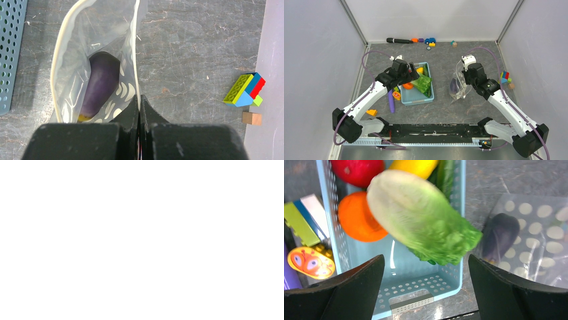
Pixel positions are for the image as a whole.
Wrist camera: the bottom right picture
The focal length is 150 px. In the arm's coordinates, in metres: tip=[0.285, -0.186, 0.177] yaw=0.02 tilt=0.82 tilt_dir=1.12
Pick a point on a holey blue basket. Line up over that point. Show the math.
Holey blue basket: at (418, 293)
Spot straight below the gripper: (406, 245)
Offset right in the picture ≈ 0.039 m
Offset up in the picture ≈ -0.113 m
Picture right, in the arm's axes = (cos(yaw), sin(yaw)) = (cos(0.02), sin(0.02)) = (1.000, 0.020)
Picture up, in the arm's axes = (-sin(yaw), cos(yaw)) = (-0.020, 1.000)
Move = offset right × picture right + offset up × picture up = 0.039 × (1.000, 0.020) + (-0.113) × (-0.020, 1.000) = (0.041, -0.112) m
New position = tip + move = (0.285, -0.186) + (0.041, -0.112) = (0.326, -0.298) m
Distance to move = √(0.041² + (-0.112)²) = 0.119 m
Already lined up (within 0.02 m)? 0.119 ≥ 0.02, so no
